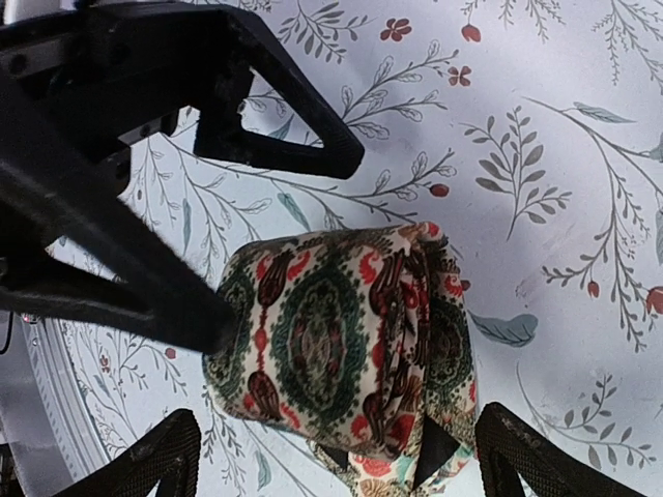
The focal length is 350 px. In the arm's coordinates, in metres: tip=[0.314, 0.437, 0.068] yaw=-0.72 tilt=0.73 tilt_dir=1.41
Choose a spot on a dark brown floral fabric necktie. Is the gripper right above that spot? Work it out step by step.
Dark brown floral fabric necktie: pixel (348, 357)
Spot straight below the gripper: (337, 426)
Gap right in the picture ≈ 0.009 m
Gap up in the picture ≈ 0.023 m
Picture right, in the arm's axes = (cos(yaw), sin(yaw)) = (cos(-0.72), sin(-0.72)) = (0.752, -0.659)
Picture up, in the arm's axes = (-sin(yaw), cos(yaw)) = (0.659, 0.752)
Move = gap right * picture right + gap up * picture up = 0.009 * (0.752, -0.659) + 0.023 * (0.659, 0.752) = (0.022, 0.011) m
Target = tip + move = (0.314, 0.437) + (0.022, 0.011) = (0.336, 0.448) m
Length of the move = sqrt(0.022^2 + 0.011^2) = 0.025 m
Lined up (within 0.02 m)? 0.025 >= 0.02, so no
